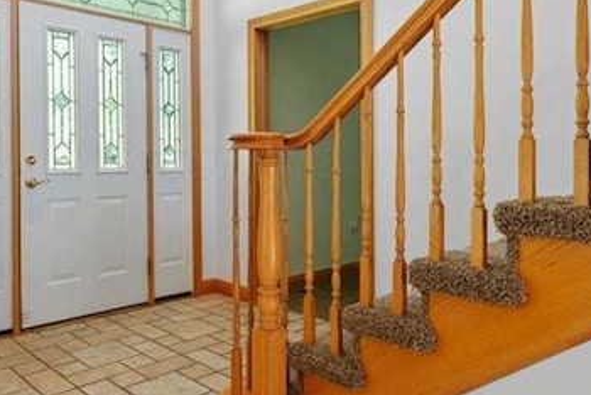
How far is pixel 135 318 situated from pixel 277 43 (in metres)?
2.20

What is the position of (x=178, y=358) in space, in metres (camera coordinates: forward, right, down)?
(2.77, -0.62, 0.83)

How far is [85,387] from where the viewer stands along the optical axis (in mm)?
2394

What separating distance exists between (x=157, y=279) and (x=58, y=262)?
739mm

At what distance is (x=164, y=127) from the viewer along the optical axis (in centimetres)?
367

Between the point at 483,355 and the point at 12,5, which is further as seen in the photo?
the point at 12,5

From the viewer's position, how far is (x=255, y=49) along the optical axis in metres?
3.63

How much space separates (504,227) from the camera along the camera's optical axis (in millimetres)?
1387

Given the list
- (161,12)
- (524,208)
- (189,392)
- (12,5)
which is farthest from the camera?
(161,12)

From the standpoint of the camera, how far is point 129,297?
3535mm

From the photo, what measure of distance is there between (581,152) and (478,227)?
0.99 feet

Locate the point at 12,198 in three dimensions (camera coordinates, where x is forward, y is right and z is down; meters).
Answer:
(2.94, -1.65, 0.01)

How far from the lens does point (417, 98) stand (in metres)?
2.83

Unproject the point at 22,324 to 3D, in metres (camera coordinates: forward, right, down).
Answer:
(3.02, -1.60, 0.75)

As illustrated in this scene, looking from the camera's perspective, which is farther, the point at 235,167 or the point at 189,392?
the point at 189,392

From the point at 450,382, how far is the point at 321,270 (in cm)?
299

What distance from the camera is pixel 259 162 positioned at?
183 centimetres

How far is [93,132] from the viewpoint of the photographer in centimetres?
326

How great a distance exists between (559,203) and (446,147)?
4.42 feet

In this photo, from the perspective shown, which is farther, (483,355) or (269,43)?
(269,43)

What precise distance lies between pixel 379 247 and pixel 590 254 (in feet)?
5.90

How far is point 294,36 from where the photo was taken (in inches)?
162

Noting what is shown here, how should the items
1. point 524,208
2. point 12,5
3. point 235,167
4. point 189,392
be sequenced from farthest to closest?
point 12,5
point 189,392
point 235,167
point 524,208
